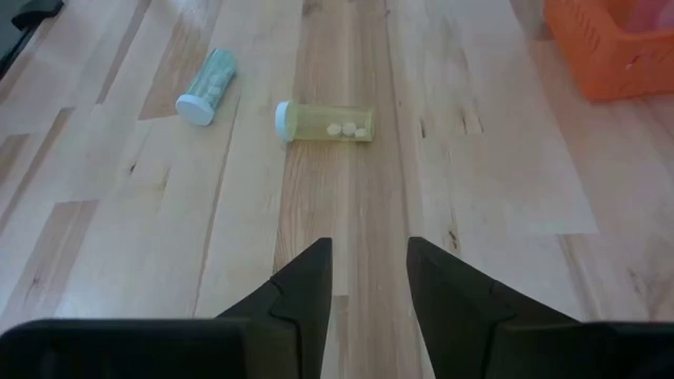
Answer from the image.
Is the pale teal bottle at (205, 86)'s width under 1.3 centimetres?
No
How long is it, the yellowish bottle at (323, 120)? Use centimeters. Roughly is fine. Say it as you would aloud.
Six centimetres
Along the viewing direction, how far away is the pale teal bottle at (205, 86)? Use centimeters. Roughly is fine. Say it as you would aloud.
Twenty-six centimetres
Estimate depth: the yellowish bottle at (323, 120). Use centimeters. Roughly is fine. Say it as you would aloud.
Twenty-four centimetres
